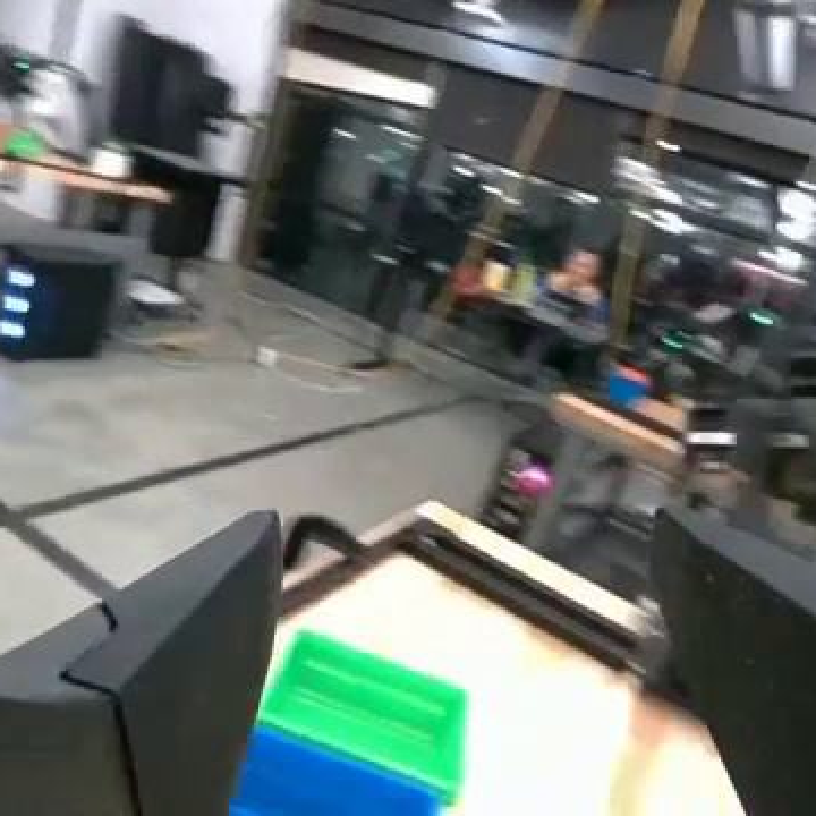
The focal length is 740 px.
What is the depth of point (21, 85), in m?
3.349
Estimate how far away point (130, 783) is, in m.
0.061
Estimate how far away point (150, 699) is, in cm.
6.4
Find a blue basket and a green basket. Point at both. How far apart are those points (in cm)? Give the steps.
Blue basket: at (304, 780), depth ≈ 46.8 cm
Green basket: at (363, 706), depth ≈ 58.4 cm
Difference in the image plane ≈ 3.2 cm
Depth difference = 58.4 - 46.8 = 11.6 cm
Straight-line distance = sqrt(difference in the image plane^2 + depth difference^2) = sqrt(3.2^2 + 11.6^2) = 12.0 cm
